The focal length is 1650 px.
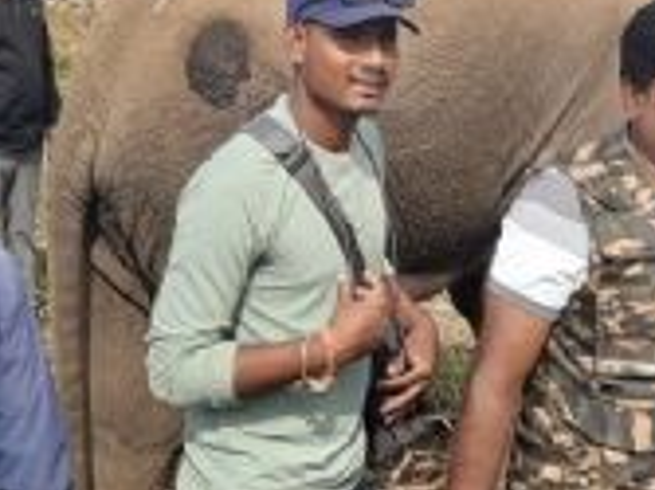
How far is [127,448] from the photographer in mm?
4605

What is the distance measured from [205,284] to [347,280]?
0.94 feet

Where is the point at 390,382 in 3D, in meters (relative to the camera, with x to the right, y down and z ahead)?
(0.13, 0.29, 3.52)

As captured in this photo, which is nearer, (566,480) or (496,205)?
(566,480)

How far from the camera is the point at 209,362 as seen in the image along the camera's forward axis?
3125 mm

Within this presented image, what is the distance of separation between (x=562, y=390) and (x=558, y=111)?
2017 mm

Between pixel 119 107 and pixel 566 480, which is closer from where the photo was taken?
pixel 566 480

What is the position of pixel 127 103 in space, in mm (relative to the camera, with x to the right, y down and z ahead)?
(-495, -360, 4336)

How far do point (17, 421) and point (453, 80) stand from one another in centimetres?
197

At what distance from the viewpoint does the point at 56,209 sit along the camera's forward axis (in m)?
4.40

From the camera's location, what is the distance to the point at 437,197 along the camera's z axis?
4.74m

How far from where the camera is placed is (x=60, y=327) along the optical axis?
445 centimetres

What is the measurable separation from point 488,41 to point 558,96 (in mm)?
324

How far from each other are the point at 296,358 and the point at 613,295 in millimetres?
622

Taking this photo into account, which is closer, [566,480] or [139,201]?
[566,480]

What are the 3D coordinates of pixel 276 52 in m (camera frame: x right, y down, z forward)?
(-0.13, -0.49, 4.29)

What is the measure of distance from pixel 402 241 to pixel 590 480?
1926 mm

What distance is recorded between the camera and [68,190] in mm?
4367

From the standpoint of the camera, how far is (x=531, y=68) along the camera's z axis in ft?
15.5

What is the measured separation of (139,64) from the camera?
14.2ft

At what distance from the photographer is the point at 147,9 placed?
439 centimetres
